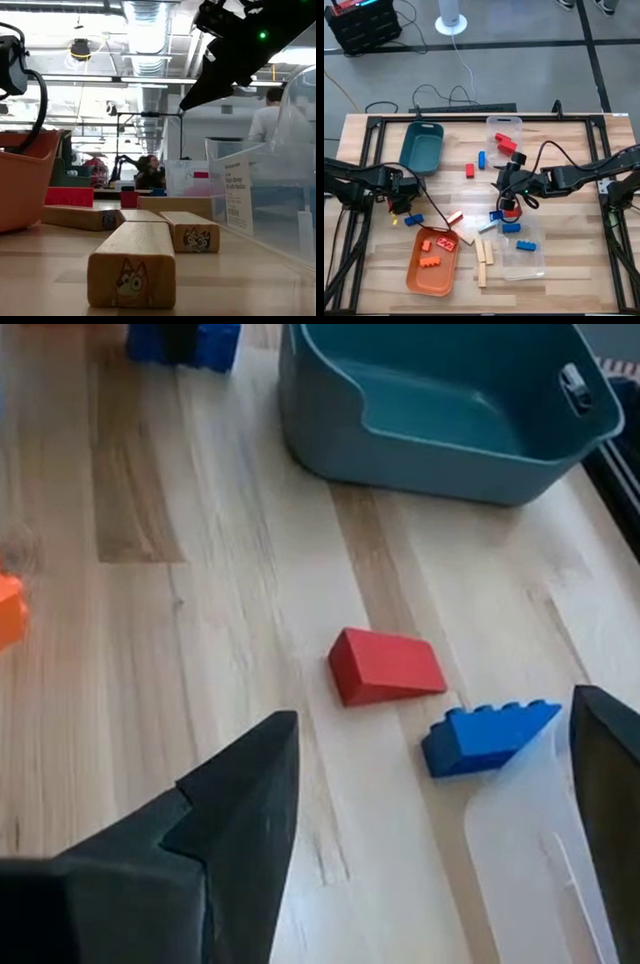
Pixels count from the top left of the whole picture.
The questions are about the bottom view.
Looking at the red wedge at x=382, y=663, how wide is it?
around 33 millimeters
Quick one: depth of the red wedge at x=382, y=663?
around 283 millimeters
